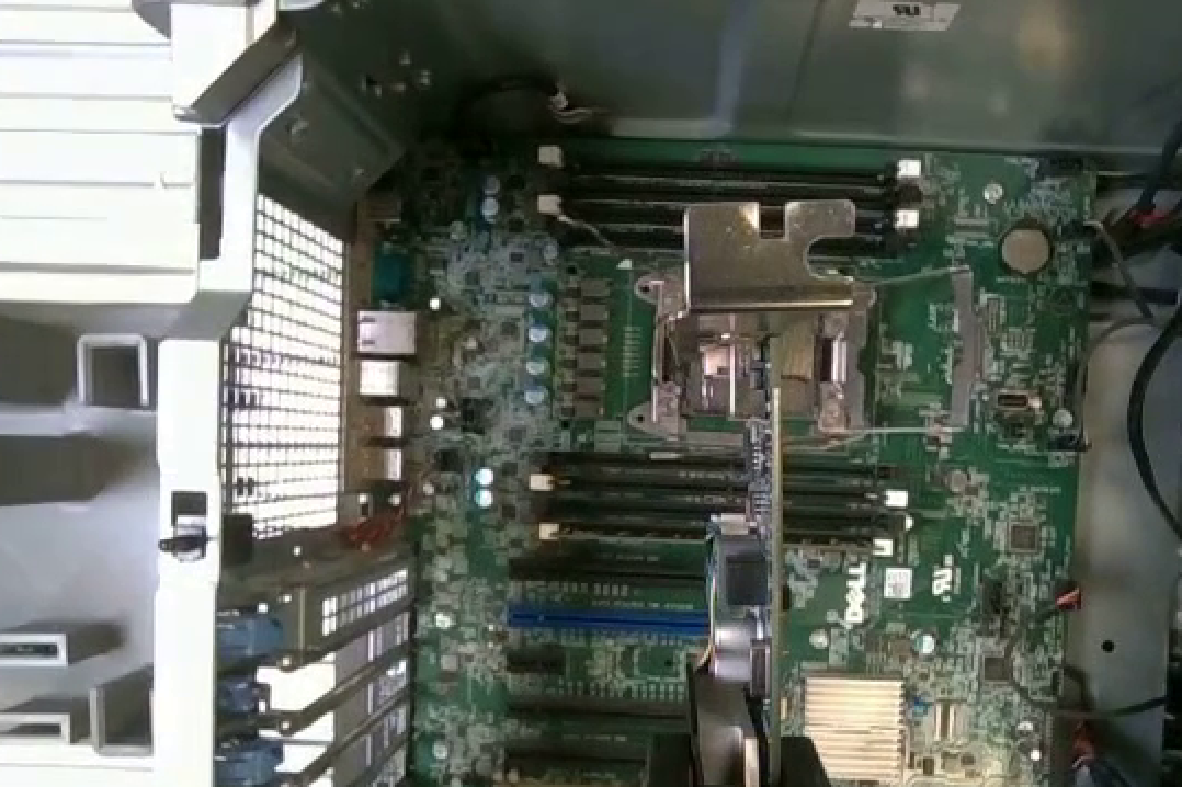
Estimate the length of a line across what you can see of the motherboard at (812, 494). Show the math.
Actual span: about 28.1 cm
Opposite edges: (419, 484), (1074, 501)
Span in the image = sqrt((1074 - 419)^2 + (501 - 484)^2) = 655 px
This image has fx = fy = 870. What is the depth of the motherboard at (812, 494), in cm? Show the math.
Depth = focal length * actual span / span in the image = 870 * 28.1 / 655 = 37.3 cm
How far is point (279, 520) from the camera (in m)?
0.285
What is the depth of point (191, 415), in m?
0.227
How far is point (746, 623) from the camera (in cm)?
14.5
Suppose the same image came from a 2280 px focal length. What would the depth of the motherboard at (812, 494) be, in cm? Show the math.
Depth = focal length * actual span / span in the image = 2280 * 28.1 / 655 = 97.8 cm
